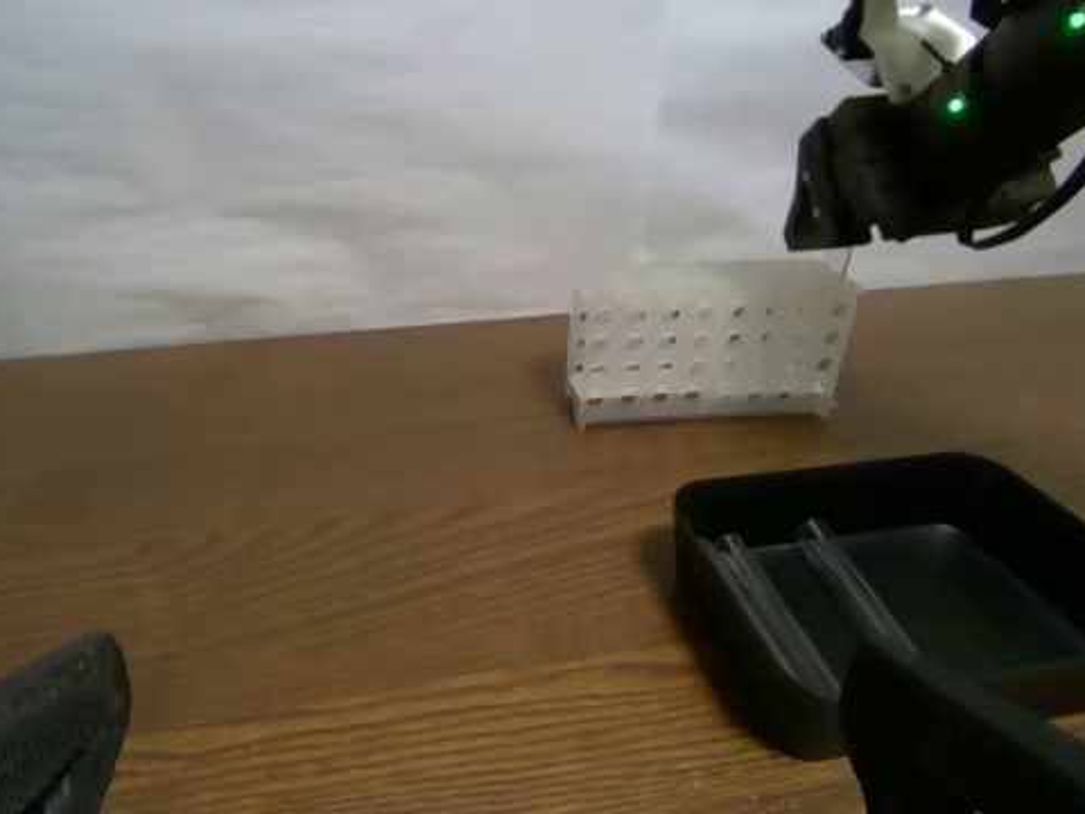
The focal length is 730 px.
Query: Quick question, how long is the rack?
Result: 19.1 cm.
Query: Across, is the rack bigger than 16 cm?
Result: No.
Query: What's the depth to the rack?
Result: 48.3 cm.
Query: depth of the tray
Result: 35.2 cm.
